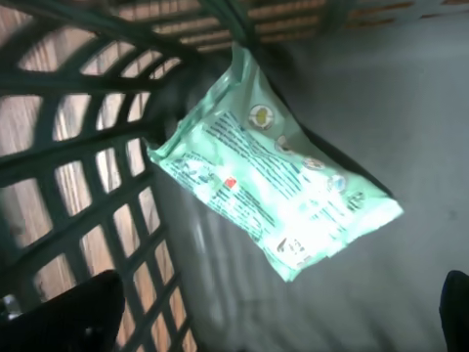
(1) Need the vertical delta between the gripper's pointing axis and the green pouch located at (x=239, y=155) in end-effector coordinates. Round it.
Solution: Up by 0.01 m.
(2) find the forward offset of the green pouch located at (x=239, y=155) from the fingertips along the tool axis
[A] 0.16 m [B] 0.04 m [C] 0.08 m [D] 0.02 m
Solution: C
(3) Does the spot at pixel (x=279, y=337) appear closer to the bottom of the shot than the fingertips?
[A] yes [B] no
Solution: A
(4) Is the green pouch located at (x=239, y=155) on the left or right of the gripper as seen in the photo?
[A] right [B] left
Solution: B
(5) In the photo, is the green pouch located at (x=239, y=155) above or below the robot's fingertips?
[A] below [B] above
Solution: B
